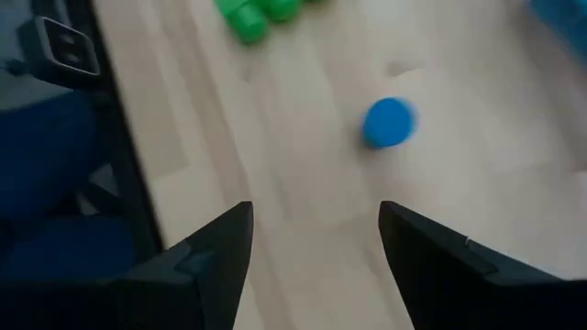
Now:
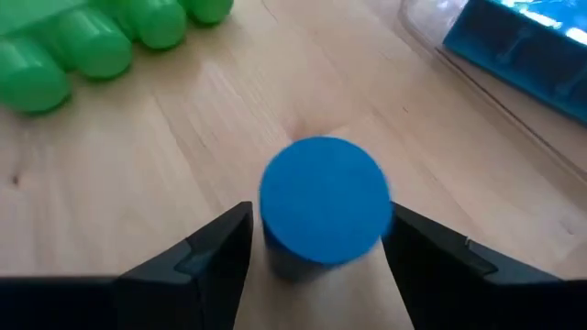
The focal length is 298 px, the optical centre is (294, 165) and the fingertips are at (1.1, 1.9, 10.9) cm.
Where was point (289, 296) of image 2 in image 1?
[370, 156]
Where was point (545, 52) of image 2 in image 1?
out of view
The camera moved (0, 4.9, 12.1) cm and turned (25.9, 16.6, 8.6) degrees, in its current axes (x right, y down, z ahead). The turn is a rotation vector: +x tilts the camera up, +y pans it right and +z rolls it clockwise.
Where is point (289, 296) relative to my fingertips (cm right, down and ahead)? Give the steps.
In image 1: (370, 156)
Lens distortion: small
With the camera's turn undone = (370, 156) rotated by (-25.9, -16.6, -8.6) degrees = (292, 291)
Disparity in y = 291 - 296 = -5 px, too small to triangulate
Depth ≈ 11.2 cm
Right of the camera = (x - centre x) × depth / focal length = (289 - 294) × 11.2 / 298 = -0.2 cm
Down from the camera = (y - centre y) × depth / focal length = (296 - 165) × 11.2 / 298 = 4.9 cm
From the fingertips = (right, down, depth) - fingertips = (-0.2, 4.9, 11.2) - (1.1, 1.9, 10.9) = (-1.3, 3.0, 0.3) cm
Would closing now pinch that exact spot? no
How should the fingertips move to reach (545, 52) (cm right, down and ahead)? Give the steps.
In image 1: out of view, so can't triangulate
Depth ≈ 14.4 cm
Right of the camera ≈ 12.3 cm
Down from the camera ≈ -5.5 cm
From the fingertips = (right, down, depth) - fingertips = (12.3, -5.5, 14.4) - (1.1, 1.9, 10.9) = (11.2, -7.4, 3.5) cm
Would closing now pinch that exact spot? no
